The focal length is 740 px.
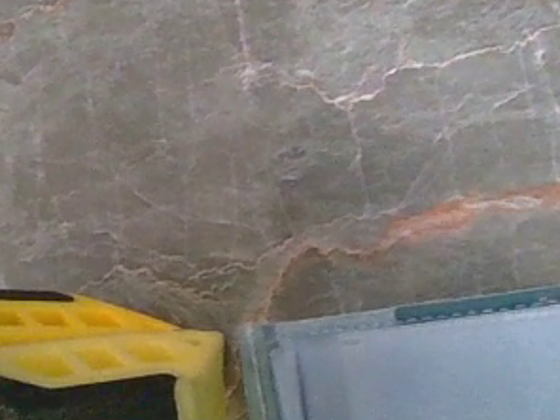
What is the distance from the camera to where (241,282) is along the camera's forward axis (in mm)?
173

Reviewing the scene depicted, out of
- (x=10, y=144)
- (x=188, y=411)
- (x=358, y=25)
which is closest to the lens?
(x=188, y=411)

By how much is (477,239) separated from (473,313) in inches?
0.56

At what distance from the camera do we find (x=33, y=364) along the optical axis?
13.2cm

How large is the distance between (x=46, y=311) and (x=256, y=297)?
0.156 ft

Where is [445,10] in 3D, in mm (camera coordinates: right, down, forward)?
(32, -39, 148)

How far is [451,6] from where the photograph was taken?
14.7 centimetres

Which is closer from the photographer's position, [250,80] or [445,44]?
[445,44]

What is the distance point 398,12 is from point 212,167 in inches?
2.17

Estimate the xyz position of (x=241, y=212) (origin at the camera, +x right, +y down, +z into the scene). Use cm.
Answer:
(-0.9, 0.1, 17.3)

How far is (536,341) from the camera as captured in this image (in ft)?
0.439

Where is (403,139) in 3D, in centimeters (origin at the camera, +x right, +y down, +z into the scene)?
(2.5, -1.4, 15.2)

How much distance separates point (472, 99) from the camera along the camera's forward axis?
0.476 ft

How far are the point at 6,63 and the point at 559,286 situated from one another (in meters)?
0.163

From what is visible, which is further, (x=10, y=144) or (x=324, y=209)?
(x=10, y=144)

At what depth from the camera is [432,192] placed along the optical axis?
5.87 inches

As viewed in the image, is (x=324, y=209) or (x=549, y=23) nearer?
(x=549, y=23)

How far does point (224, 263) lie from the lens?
175 mm

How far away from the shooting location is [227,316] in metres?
0.175

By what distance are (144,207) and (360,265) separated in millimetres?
61

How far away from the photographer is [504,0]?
0.142 meters

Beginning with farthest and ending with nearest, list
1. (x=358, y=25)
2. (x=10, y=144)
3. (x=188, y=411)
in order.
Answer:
(x=10, y=144), (x=358, y=25), (x=188, y=411)

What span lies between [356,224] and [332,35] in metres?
0.041
